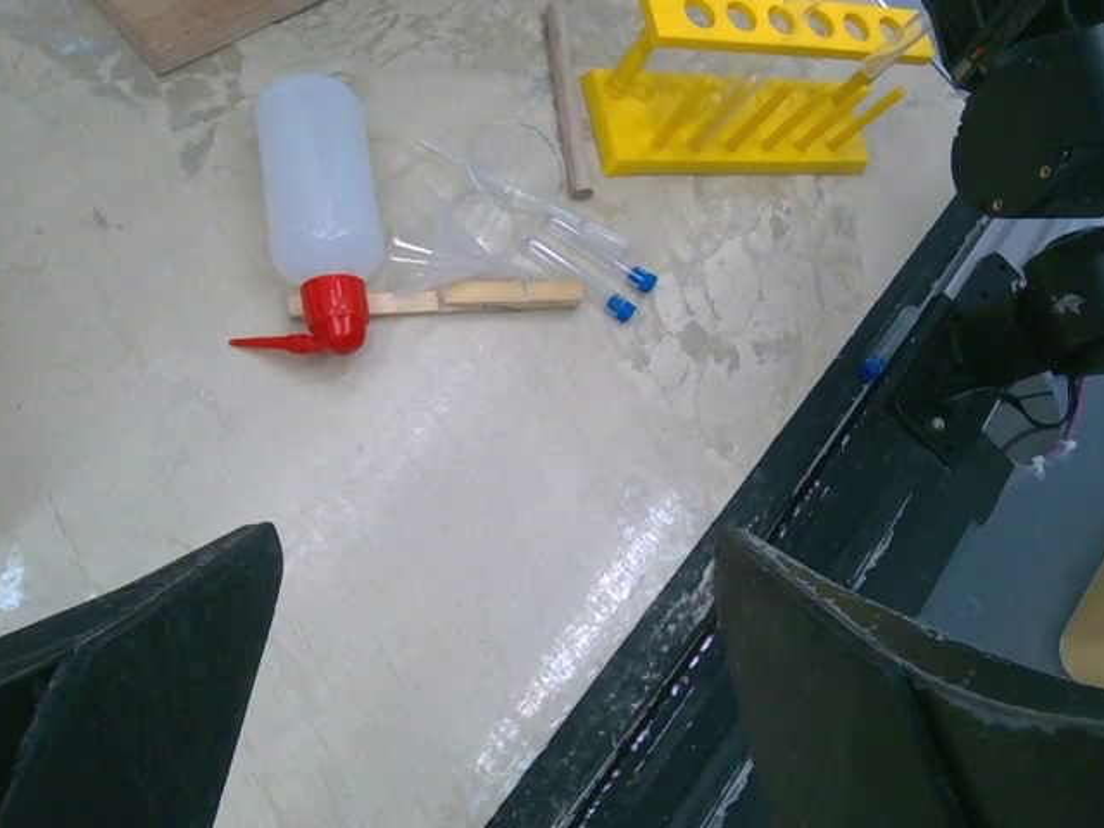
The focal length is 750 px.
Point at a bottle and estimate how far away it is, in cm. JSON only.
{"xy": [325, 233], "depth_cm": 38.0}
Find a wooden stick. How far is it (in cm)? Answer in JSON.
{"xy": [559, 43], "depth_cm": 52.2}
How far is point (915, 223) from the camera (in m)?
0.607
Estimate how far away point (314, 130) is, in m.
0.390
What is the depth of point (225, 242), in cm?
41.3
